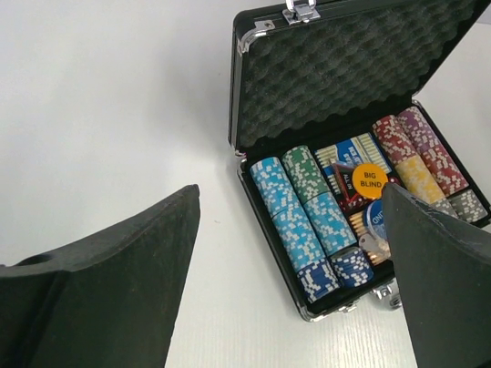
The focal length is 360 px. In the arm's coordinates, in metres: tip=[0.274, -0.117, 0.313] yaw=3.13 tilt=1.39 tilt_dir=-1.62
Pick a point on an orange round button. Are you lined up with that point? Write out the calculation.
Orange round button: pixel (371, 178)
Where the gripper would land if lowered vertically: (243, 293)
Offset right in the picture ≈ 0.152 m
Offset up in the picture ≈ 0.135 m
Picture right, in the arm's axes = (cos(yaw), sin(yaw)) = (cos(3.13), sin(3.13)) = (-1.000, 0.012)
Picture up, in the arm's axes = (-sin(yaw), cos(yaw)) = (-0.012, -1.000)
Move = offset right · picture right + offset up · picture up = 0.152 · (-1.000, 0.012) + 0.135 · (-0.012, -1.000) = (-0.154, -0.133) m
New position = tip + move = (0.274, -0.117) + (-0.154, -0.133) = (0.120, -0.250) m
Distance to move = √((-0.154)² + (-0.133)²) = 0.203 m
Lined up (within 0.02 m)? 0.203 ≥ 0.02, so no
